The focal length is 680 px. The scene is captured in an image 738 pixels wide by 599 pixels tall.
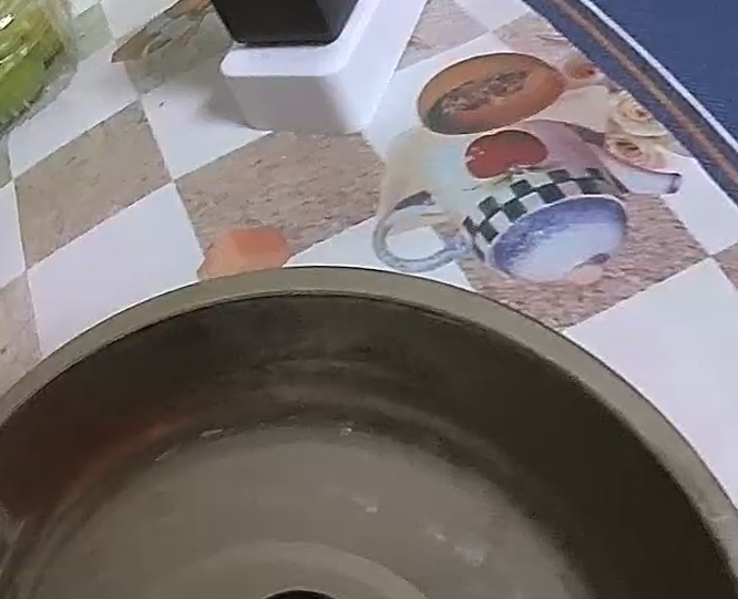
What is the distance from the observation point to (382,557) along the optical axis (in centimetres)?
15.2

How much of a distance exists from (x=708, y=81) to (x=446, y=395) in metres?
0.154

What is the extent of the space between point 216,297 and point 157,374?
27 millimetres

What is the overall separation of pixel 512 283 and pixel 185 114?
0.484 ft

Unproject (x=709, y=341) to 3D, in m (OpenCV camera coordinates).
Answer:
(0.089, 0.006, 0.163)

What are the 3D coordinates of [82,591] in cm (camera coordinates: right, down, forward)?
(-7.9, 7.9, 16.3)

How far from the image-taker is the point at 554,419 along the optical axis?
139mm

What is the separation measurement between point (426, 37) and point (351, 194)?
0.082 metres

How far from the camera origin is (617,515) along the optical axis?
0.132 meters

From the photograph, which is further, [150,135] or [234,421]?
[150,135]

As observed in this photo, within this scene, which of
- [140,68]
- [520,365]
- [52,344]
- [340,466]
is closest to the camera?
[520,365]

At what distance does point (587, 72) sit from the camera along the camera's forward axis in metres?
0.221

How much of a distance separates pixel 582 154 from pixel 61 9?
0.239m

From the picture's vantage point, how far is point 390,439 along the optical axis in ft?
0.540

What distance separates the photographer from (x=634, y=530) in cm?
12.8

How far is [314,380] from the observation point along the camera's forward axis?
0.555ft

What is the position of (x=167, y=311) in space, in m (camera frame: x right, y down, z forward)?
(-0.050, 0.002, 0.165)

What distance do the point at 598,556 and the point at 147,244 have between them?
0.562 feet

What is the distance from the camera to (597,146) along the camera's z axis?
7.98 inches

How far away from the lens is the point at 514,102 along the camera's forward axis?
0.722 ft

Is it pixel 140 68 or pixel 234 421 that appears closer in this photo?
pixel 234 421

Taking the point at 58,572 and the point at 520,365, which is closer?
the point at 520,365

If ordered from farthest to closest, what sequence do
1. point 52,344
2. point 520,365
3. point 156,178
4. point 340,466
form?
1. point 156,178
2. point 52,344
3. point 340,466
4. point 520,365
